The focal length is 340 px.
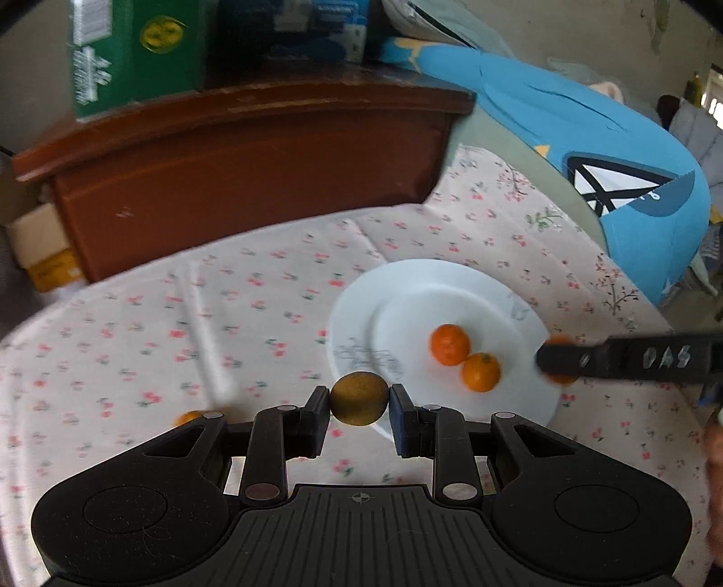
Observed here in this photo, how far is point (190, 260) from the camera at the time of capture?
0.311 m

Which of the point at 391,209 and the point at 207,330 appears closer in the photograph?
the point at 207,330

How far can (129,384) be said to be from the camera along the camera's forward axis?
217 millimetres

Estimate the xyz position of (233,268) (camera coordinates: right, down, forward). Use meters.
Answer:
(-0.127, -0.043, 0.313)

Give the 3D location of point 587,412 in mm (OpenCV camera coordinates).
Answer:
(201, 90, 244)

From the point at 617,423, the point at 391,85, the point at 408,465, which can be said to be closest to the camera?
the point at 408,465

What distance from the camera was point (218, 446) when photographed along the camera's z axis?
0.081 metres

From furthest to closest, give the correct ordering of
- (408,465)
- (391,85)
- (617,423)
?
(391,85) > (617,423) > (408,465)

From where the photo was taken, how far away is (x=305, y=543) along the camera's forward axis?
0.046 m

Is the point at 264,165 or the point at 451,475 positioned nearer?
the point at 451,475

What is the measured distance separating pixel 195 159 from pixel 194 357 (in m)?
0.176

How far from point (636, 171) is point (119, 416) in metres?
0.476

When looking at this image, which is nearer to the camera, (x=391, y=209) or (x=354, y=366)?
(x=354, y=366)

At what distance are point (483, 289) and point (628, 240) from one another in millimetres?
159

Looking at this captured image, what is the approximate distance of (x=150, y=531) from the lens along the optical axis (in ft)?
0.138

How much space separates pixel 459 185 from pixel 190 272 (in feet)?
1.084

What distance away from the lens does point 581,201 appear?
10.62 inches

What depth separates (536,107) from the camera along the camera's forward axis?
0.895 feet

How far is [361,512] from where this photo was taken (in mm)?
55

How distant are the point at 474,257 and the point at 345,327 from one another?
198 millimetres

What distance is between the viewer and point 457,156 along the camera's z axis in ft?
1.246

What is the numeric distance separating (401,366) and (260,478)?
0.202 metres

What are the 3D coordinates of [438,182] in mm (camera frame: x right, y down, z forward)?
(104, -179, 434)
